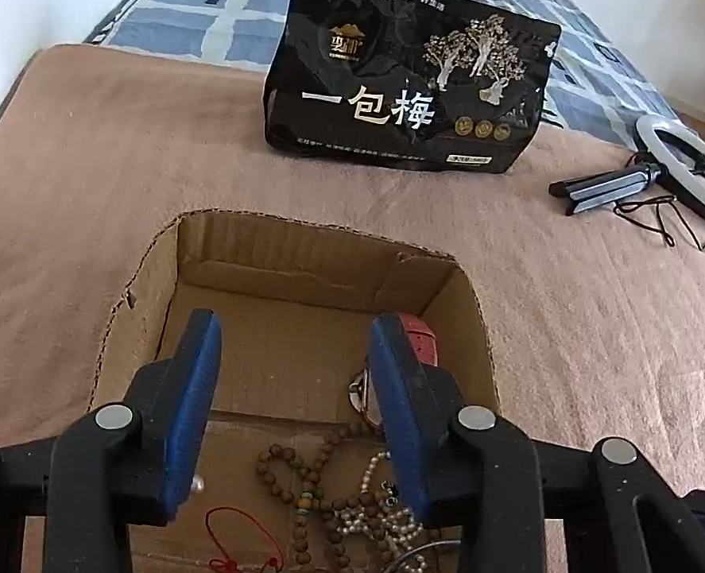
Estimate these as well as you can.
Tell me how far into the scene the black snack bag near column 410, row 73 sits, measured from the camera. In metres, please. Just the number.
0.354
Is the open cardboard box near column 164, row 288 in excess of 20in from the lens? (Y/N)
N
